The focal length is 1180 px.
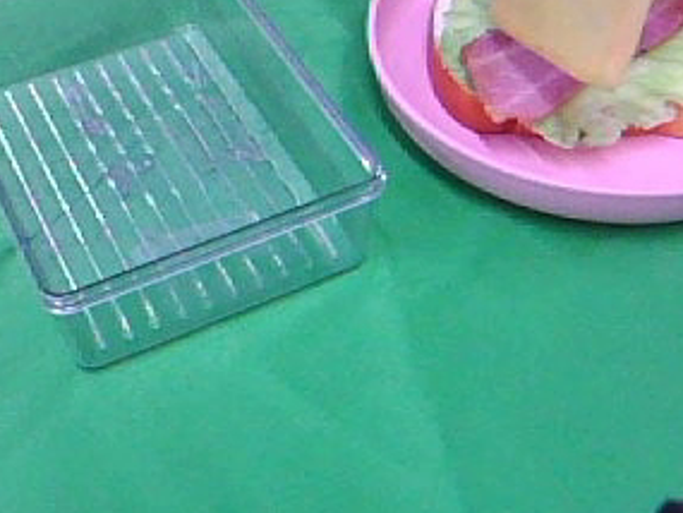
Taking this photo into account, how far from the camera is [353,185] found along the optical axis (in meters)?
0.43

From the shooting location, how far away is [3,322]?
0.45m

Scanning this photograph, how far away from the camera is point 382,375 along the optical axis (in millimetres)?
437

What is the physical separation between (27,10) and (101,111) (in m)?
0.06

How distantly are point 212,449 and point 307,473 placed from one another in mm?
35

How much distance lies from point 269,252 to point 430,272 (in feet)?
0.23

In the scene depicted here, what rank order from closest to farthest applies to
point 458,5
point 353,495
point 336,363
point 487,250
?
point 353,495 → point 336,363 → point 487,250 → point 458,5

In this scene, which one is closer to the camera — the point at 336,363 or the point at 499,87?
the point at 336,363

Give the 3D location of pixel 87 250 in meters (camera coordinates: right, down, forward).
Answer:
(-0.103, -0.002, 0.476)

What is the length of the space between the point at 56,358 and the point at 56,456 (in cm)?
4.4

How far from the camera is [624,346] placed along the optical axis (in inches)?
17.53

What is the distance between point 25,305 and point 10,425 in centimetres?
5.6

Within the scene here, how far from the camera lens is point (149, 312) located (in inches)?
16.94

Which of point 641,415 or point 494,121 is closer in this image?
point 641,415

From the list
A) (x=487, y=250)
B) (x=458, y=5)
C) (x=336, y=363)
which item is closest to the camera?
(x=336, y=363)

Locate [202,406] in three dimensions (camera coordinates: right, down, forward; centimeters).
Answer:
(-5.1, 5.5, 42.7)

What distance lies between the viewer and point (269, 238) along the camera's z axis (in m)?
0.42

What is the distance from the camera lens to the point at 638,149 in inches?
19.94

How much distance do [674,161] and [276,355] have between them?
0.621 feet

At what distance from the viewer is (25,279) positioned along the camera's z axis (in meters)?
0.47

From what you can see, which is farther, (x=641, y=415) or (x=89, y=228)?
(x=89, y=228)

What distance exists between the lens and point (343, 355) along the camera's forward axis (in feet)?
1.45

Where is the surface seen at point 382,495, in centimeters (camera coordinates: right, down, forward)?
(1.4, 8.2, 40.4)
